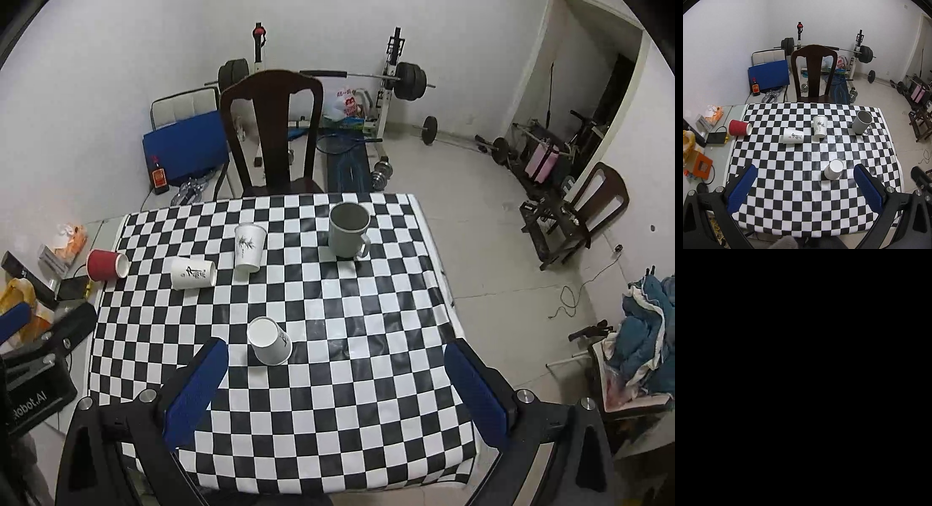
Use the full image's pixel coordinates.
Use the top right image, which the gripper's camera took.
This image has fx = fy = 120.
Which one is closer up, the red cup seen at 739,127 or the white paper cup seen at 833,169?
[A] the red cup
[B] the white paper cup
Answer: B
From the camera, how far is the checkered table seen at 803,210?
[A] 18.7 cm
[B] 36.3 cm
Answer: B
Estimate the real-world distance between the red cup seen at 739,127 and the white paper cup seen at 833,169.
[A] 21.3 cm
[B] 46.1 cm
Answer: B
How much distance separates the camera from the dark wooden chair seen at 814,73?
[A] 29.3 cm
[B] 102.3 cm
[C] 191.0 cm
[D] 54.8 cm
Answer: B
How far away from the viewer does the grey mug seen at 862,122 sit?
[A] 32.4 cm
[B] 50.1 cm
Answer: B
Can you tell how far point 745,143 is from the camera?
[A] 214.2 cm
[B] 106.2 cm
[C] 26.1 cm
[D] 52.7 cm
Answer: D
